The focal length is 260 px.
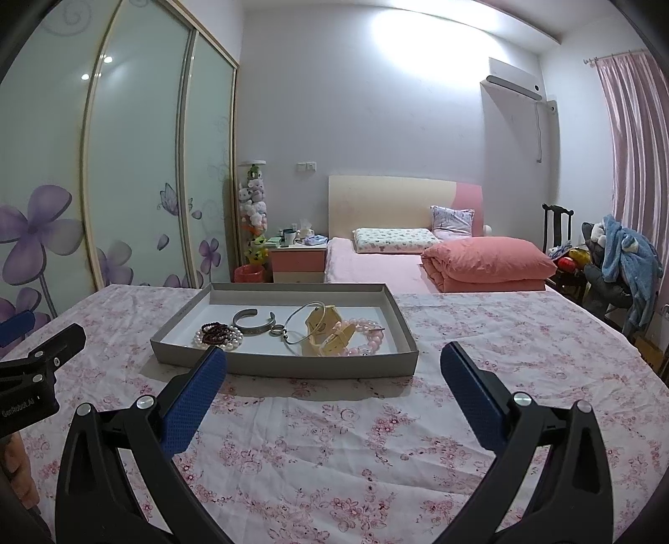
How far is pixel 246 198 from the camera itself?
6.616ft

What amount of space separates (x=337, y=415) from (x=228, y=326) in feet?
0.682

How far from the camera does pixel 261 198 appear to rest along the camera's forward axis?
81.10 inches

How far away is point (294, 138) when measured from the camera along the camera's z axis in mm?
2042

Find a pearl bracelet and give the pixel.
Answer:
(233, 342)

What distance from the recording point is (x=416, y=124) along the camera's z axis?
1976 mm

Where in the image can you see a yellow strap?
[324, 329]

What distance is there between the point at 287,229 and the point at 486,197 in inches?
76.28

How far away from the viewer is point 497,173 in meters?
2.063

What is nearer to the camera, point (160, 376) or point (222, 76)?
point (160, 376)

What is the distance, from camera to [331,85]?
1.879 meters

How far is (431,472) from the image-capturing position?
14.6cm

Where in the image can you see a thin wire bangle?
(301, 327)

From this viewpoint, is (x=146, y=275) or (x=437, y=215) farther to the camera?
(x=437, y=215)

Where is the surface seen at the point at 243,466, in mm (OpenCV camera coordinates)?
(-73, 155, 153)

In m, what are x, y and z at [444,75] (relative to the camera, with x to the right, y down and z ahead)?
(1.067, -1.895, 1.794)

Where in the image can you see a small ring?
(275, 331)

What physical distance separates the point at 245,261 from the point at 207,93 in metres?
1.521

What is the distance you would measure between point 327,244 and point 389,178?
0.777 m

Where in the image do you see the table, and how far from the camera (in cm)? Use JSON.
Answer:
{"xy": [501, 355], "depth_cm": 27.7}

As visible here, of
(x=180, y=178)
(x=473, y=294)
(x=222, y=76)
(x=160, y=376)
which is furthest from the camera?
(x=222, y=76)

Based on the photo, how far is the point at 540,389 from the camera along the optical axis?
20.3 centimetres

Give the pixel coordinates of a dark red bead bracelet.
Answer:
(218, 329)
